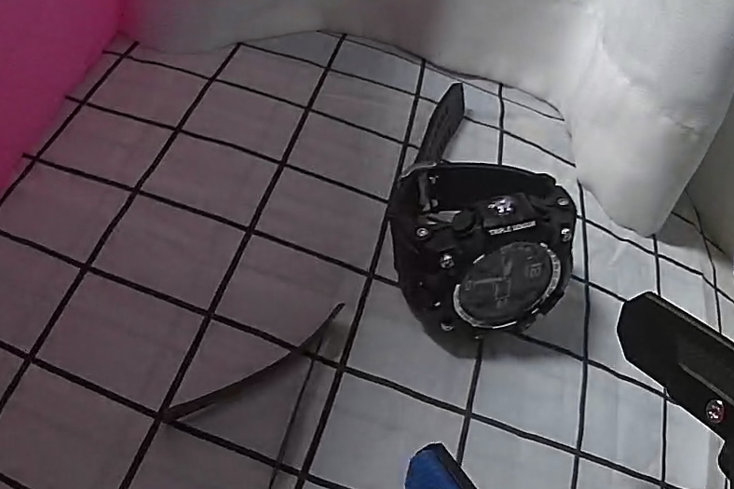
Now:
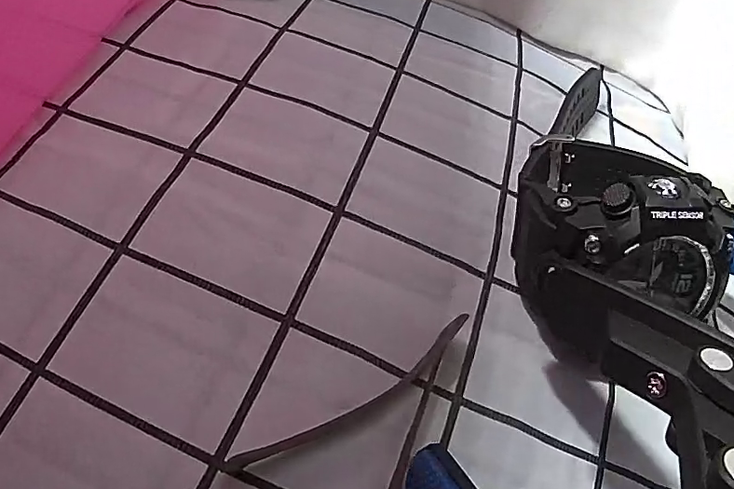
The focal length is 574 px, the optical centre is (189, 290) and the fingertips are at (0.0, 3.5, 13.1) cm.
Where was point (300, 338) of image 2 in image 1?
[220, 327]
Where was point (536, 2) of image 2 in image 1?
[437, 33]
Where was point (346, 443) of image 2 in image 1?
[254, 399]
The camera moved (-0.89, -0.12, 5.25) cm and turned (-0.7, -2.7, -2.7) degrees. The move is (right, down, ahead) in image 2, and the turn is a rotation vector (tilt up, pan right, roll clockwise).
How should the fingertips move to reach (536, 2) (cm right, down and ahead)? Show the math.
Match in image 1: (437, 33)
Lens distortion: too large to triangulate
Estimated depth ≈ 20.6 cm
Right of the camera ≈ 16.2 cm
Down from the camera ≈ -13.4 cm
Offset = (right, down, depth) - fingertips = (16.2, -13.4, 20.6) - (0.0, 3.5, 13.1) = (16.2, -16.9, 7.5) cm
Between the fingers? no
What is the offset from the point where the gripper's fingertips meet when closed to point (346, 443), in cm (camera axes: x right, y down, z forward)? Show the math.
Match in image 1: (254, 399)
Lens distortion: too large to triangulate
Estimated depth ≈ 12.4 cm
Right of the camera ≈ 3.6 cm
Down from the camera ≈ 3.5 cm
Offset = (right, down, depth) - fingertips = (3.6, 3.5, 12.4) - (0.0, 3.5, 13.1) = (3.6, 0.0, -0.7) cm
Between the fingers? maybe
